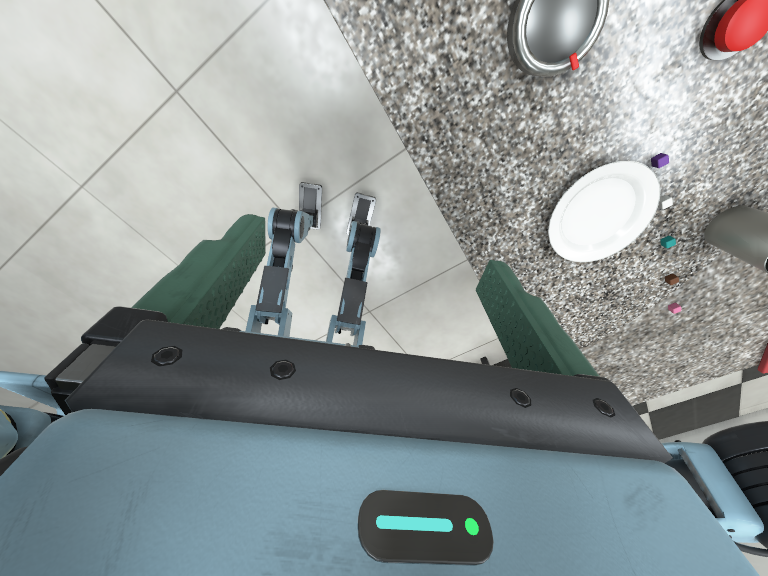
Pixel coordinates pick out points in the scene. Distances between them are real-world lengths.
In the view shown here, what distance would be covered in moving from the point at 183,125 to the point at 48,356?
170.3 cm

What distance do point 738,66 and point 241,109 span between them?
4.132 ft

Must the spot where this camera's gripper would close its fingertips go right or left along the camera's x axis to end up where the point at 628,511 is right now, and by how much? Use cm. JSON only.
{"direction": "right", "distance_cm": 4.2}

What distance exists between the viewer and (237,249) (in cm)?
11.2

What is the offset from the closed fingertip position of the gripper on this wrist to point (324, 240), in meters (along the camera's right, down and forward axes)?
(-0.274, -0.204, 1.241)

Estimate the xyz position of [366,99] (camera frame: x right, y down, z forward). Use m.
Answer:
(-0.063, -0.681, 1.084)

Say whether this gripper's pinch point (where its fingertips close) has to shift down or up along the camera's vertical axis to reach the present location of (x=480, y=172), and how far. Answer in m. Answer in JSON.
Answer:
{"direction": "up", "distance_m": 0.171}

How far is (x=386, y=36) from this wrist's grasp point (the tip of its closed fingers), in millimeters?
386

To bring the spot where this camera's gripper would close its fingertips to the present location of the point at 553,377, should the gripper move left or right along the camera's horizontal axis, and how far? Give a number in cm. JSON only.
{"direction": "right", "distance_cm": 4.3}

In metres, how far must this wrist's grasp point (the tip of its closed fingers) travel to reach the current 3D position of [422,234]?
1.274

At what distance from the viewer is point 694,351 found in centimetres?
74.7

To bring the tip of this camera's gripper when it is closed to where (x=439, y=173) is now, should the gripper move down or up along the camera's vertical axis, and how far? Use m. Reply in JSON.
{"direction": "up", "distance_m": 0.169}

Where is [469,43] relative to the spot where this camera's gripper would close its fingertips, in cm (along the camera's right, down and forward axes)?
(11.4, -30.4, 24.1)

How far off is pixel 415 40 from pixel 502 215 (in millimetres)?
291

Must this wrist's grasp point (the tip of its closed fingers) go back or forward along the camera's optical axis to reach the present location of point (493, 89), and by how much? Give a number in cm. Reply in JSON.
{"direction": "forward", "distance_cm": 27.0}

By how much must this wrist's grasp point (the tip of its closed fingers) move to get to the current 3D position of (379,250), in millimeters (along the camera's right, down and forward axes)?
(-19, -163, 1280)

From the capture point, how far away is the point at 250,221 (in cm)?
13.0

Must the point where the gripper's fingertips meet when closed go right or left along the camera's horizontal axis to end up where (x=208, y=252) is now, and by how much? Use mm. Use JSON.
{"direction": "left", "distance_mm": 59}

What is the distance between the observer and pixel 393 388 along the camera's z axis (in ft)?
0.197

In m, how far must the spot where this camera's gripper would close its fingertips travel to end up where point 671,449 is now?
0.401
